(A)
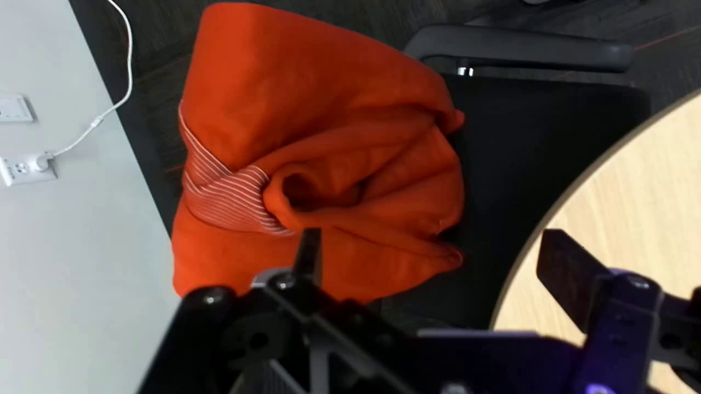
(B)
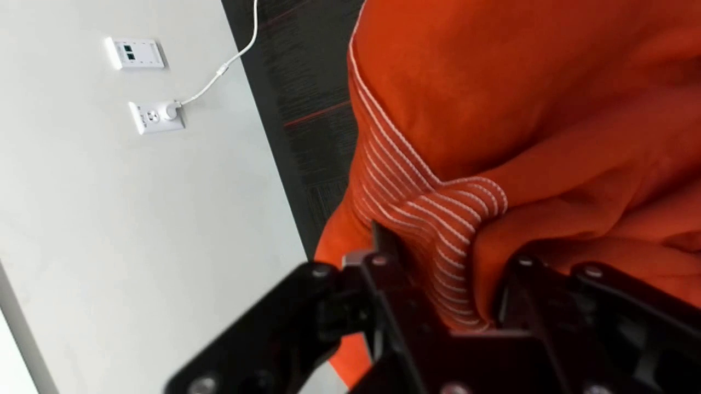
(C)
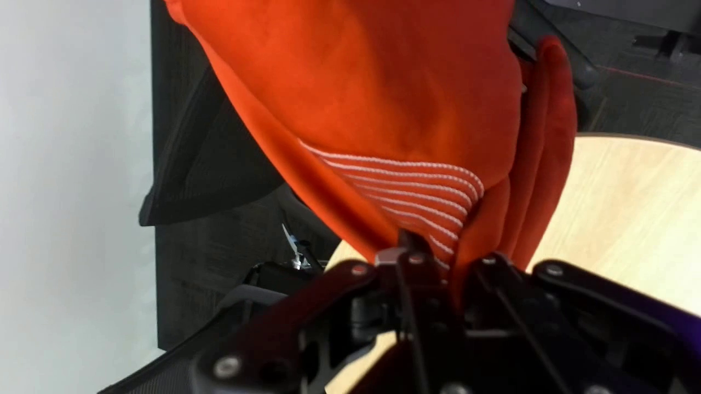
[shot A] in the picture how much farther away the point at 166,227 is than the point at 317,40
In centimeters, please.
Roughly 102.8 centimetres
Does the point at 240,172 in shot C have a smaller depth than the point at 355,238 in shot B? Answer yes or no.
No
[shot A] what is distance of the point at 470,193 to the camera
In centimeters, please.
Roughly 74.2 centimetres
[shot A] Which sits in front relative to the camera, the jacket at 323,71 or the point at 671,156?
The jacket at 323,71
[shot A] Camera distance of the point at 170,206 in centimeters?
Roughly 139.5 centimetres
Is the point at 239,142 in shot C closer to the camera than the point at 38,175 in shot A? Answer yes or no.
Yes
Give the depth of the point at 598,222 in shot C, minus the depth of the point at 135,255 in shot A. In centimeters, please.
-58.9 centimetres
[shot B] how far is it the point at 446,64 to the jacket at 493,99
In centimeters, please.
Roughly 2.1 centimetres
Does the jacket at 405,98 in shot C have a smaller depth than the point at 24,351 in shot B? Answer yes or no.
Yes
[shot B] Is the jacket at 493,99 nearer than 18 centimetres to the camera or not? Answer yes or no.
Yes
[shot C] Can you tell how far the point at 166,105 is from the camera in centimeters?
Roughly 152.5 centimetres
